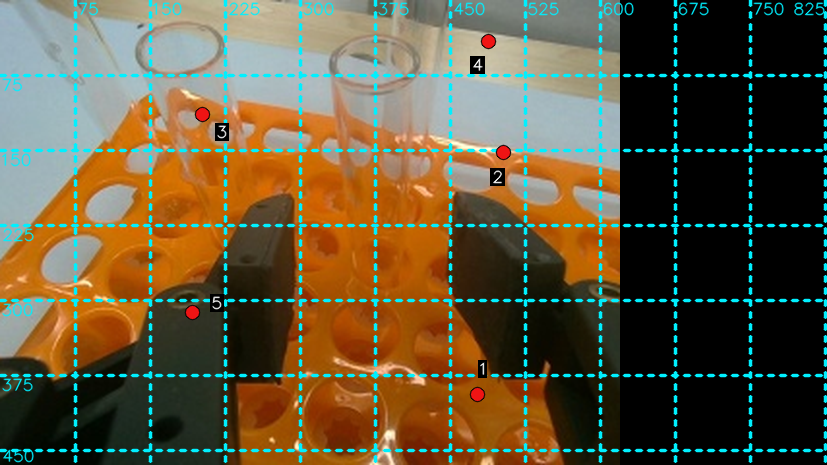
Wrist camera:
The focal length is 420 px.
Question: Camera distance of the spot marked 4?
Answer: About 32.3 centimetres.

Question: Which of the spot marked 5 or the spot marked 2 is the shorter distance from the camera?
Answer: The spot marked 5.

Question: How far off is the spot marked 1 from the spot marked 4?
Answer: About 31.1 centimetres.

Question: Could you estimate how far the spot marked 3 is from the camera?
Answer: About 8.1 centimetres.

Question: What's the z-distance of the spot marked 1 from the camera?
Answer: About 10.1 centimetres.

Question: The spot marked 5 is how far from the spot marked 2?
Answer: About 13.0 centimetres.

